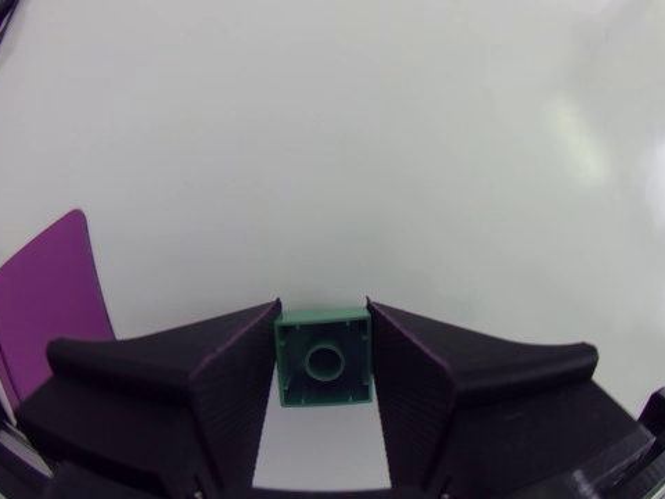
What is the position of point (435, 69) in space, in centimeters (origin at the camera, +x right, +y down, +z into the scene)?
(4.7, -7.9, 11.8)

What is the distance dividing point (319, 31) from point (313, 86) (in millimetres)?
33

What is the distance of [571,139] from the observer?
0.364 ft

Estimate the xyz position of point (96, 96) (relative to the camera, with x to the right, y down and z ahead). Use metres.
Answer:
(-0.151, -0.095, 0.140)

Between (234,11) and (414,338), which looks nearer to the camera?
(414,338)

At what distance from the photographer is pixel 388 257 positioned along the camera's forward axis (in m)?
0.122

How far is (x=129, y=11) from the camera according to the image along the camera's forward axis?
0.453 ft

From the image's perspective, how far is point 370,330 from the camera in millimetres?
96

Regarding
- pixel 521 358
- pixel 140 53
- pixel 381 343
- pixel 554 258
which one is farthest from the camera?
pixel 140 53

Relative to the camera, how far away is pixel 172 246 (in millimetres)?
133

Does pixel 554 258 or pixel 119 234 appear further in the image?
pixel 119 234

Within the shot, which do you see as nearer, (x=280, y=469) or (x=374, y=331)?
(x=374, y=331)

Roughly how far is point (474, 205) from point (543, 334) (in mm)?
68

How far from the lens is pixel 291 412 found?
12.8 centimetres

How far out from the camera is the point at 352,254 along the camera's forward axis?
0.124 metres

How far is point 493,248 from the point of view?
117 mm

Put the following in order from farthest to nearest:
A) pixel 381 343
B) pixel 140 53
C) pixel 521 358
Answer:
pixel 140 53
pixel 381 343
pixel 521 358

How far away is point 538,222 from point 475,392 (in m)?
0.108

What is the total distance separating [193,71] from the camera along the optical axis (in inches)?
5.16

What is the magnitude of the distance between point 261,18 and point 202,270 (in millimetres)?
130

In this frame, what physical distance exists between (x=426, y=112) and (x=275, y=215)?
0.253 ft

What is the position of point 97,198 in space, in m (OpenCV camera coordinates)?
(-0.132, -0.026, 0.139)

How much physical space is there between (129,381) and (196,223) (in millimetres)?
105
